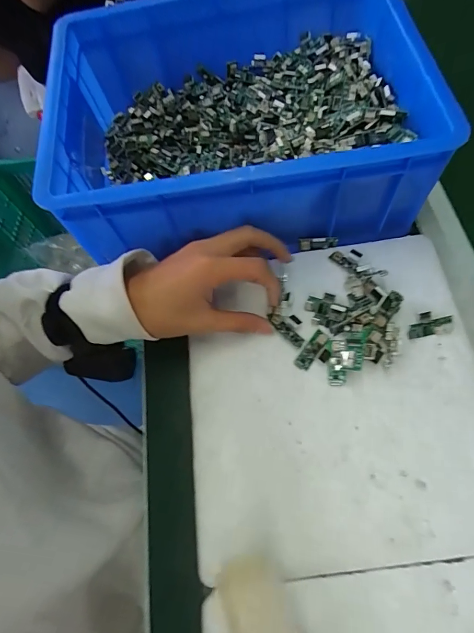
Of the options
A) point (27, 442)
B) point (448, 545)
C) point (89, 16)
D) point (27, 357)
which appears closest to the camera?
point (448, 545)

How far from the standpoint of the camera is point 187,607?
0.323 metres

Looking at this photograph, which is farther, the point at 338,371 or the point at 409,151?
the point at 338,371

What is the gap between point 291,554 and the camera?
0.272 metres

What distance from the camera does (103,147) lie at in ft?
1.404

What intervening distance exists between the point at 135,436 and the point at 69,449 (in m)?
0.087

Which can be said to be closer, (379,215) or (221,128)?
(379,215)

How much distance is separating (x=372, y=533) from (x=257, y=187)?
275mm

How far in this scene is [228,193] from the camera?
0.301 meters

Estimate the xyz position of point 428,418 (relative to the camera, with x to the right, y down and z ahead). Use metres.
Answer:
(0.154, 0.082, 0.296)

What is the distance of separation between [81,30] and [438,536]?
567 mm

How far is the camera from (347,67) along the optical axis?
1.241 ft

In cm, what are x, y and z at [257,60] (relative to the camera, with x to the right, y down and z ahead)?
(2.4, -29.2, 42.1)

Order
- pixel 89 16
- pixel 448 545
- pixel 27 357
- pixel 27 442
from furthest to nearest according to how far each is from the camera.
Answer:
pixel 89 16
pixel 27 357
pixel 27 442
pixel 448 545

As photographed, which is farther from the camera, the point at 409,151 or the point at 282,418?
the point at 282,418

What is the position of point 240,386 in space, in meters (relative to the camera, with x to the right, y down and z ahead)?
(0.003, 0.061, 0.326)

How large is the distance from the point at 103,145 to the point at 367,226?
30.8 centimetres

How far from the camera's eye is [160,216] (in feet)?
1.056

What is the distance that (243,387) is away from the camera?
325 millimetres

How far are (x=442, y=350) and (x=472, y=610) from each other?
18.3 cm

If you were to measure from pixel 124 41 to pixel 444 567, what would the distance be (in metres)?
0.569

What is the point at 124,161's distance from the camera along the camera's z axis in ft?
1.311

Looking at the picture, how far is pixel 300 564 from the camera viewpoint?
270 mm
